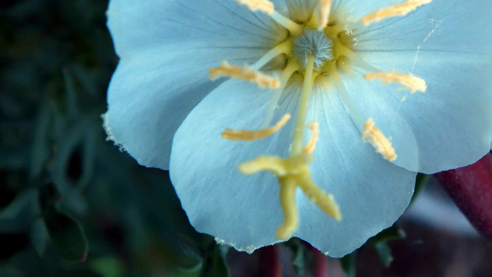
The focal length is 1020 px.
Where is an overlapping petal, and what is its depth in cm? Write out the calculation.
Pixel: (259, 192)
Opposite edges: (172, 149), (408, 201)
Span in the image = sqrt((408 - 172)^2 + (201 - 149)^2) = 242 px
Actual span ≈ 3.2 cm
Depth = focal length * actual span / span in the image = 1020 * 3.2 / 242 = 13.5 cm
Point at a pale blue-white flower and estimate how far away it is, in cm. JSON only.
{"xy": [322, 15], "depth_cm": 13.0}
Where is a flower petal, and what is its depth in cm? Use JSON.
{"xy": [179, 27], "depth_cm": 13.3}
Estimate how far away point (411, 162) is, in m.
0.132
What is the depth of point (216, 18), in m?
0.136
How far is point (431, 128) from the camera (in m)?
0.133
